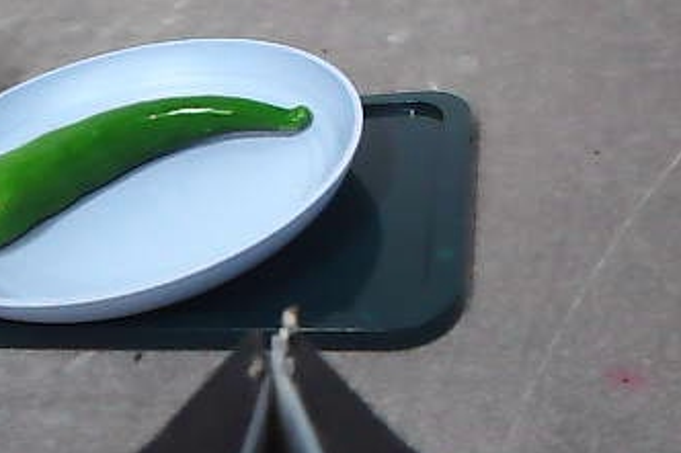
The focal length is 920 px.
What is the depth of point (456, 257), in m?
0.328
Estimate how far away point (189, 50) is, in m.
0.455
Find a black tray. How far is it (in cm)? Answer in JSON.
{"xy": [376, 271], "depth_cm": 33.4}
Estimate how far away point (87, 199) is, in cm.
40.3
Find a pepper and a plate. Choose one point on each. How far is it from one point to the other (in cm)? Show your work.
Pepper: at (25, 185), depth ≈ 37.6 cm
Plate: at (212, 210), depth ≈ 37.9 cm
Gap in the image plane ≈ 7.6 cm
Depth gap = 37.9 − 37.6 = 0.3 cm
Distance = √(gap in the image plane² + depth gap²) = √(7.6² + 0.3²) = 7.6 cm
